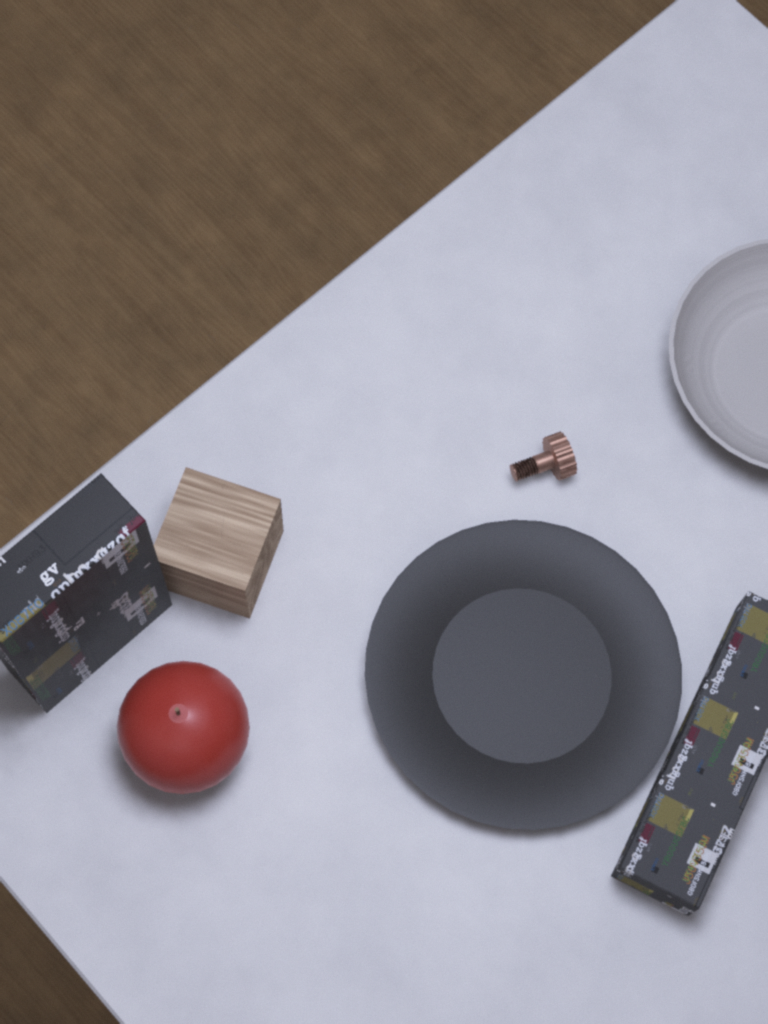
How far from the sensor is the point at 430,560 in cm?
110.8

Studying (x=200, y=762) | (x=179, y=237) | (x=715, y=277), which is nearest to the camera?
(x=200, y=762)

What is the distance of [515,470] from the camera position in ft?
3.682

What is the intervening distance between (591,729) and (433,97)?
3.995 feet

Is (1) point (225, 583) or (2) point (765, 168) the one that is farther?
(2) point (765, 168)

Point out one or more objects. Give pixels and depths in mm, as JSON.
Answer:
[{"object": "cube", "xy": [218, 541], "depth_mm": 1060}, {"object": "plate", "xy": [523, 674], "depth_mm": 1096}]

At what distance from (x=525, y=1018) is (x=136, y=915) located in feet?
0.759

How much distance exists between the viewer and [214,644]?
1102 mm

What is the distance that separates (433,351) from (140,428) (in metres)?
0.872

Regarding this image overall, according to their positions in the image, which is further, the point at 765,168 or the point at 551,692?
the point at 765,168

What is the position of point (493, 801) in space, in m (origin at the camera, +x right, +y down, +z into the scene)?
(0.064, 0.170, 1.062)

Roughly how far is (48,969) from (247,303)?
75.2 cm

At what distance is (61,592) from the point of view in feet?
3.095

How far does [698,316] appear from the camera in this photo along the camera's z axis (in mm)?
1160

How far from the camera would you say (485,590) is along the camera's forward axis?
1.112 metres

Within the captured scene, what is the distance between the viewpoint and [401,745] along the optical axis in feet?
3.513

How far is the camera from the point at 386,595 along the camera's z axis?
109.9cm

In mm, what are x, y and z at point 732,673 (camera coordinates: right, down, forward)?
(205, 95, 1065)
